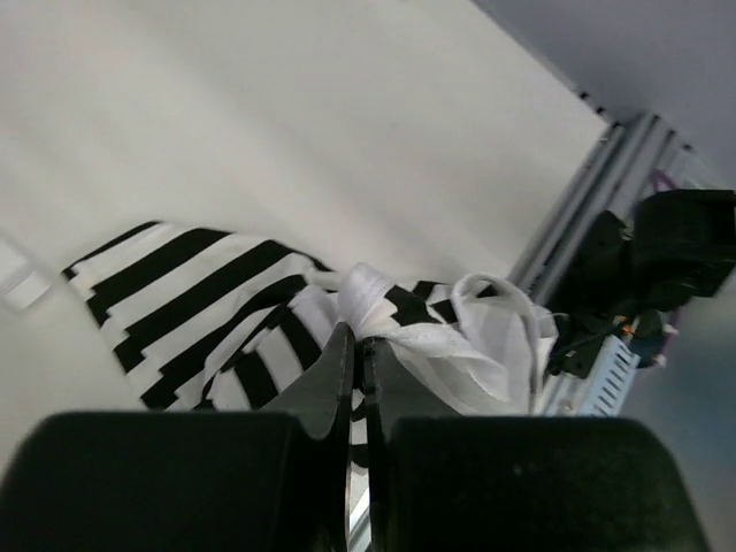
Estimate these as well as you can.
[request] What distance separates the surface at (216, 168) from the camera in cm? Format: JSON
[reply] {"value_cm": 38.6}
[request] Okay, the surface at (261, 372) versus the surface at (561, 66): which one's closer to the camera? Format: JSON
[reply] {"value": "surface at (261, 372)"}
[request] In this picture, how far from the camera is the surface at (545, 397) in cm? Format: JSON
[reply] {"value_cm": 41.7}
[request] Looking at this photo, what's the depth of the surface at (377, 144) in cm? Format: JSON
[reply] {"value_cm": 44.9}
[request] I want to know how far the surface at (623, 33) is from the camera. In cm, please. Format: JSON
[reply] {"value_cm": 56.1}
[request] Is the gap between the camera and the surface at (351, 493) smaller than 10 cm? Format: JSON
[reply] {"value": true}
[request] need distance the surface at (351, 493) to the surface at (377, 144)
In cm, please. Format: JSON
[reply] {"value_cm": 41.1}
